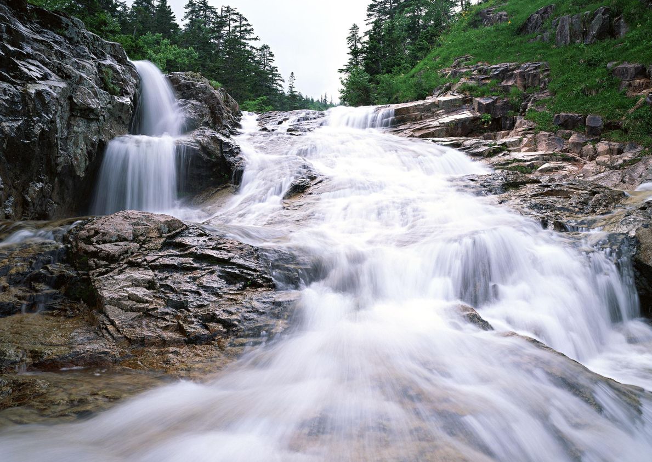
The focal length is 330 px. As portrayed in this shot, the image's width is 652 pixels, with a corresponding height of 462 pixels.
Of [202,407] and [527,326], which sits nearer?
[202,407]

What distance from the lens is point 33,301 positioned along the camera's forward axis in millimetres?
3751

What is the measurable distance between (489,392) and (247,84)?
32528 millimetres

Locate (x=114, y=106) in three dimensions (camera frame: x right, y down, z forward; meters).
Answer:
(-5.68, -3.38, 9.03)

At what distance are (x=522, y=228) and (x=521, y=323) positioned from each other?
225cm

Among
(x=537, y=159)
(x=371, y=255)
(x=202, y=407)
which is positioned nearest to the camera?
(x=202, y=407)

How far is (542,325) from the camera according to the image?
4.58 meters

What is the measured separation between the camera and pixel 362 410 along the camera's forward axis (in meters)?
2.51

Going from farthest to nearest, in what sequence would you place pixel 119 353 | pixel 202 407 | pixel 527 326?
1. pixel 527 326
2. pixel 119 353
3. pixel 202 407

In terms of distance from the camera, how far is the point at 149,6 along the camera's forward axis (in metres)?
40.4

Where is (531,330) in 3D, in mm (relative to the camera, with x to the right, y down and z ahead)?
(2826, 1364, 4513)

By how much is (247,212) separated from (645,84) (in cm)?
1372

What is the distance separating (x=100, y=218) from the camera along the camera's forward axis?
4582 millimetres

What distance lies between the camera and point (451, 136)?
45.7ft

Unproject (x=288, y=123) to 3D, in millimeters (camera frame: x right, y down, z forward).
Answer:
(-1930, -5598, 17213)

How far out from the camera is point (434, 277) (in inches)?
215

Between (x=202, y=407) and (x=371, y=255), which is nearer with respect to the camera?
(x=202, y=407)

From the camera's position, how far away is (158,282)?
12.7ft

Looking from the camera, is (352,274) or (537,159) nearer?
(352,274)

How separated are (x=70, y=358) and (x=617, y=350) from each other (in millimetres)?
6384

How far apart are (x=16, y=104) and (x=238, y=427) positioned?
6.30 meters

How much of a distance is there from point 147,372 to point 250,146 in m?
10.7

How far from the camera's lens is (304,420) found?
8.00 ft
